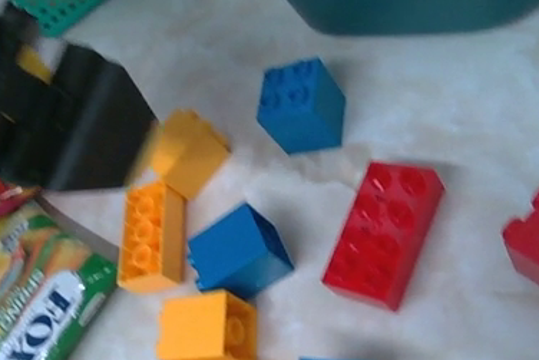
### Which direction, left or right from the camera's perspective, does the red lego at 370,267 travel if someone pushes it directly toward the yellow brick at 208,329?
left

### Which side edge of the image does the yellow brick at 208,329 manage to be nearer to than the red lego at 370,267, left or right?
left

